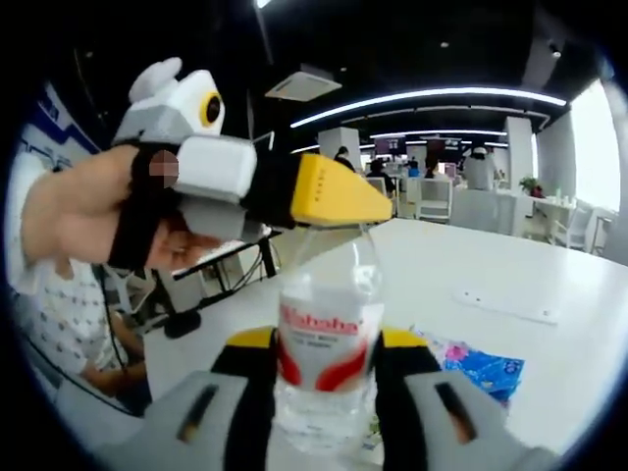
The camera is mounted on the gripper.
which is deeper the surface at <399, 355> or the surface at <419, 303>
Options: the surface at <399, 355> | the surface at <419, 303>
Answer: the surface at <419, 303>
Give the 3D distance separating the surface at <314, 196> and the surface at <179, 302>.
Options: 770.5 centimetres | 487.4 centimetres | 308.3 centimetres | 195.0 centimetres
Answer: 195.0 centimetres
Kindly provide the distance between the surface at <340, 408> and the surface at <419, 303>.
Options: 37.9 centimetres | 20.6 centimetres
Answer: 37.9 centimetres
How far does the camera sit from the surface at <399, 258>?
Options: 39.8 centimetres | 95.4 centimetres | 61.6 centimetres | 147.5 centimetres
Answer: 61.6 centimetres
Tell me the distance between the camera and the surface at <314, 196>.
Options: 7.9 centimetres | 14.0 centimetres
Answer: 7.9 centimetres
